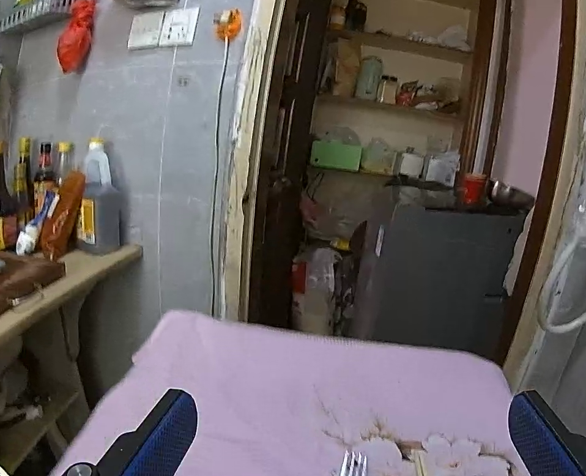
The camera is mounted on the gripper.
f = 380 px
Query: distance the spot at [507, 431] and the spot at [227, 442]
Use centimeters.
Result: 31.0
Query: Estimate depth: the spot at [149, 246]. Use centimeters.
Result: 84.6
Query: Need the camera-distance difference: the spot at [140, 368] minus the spot at [227, 442]. Use centimeters.
Result: 8.9
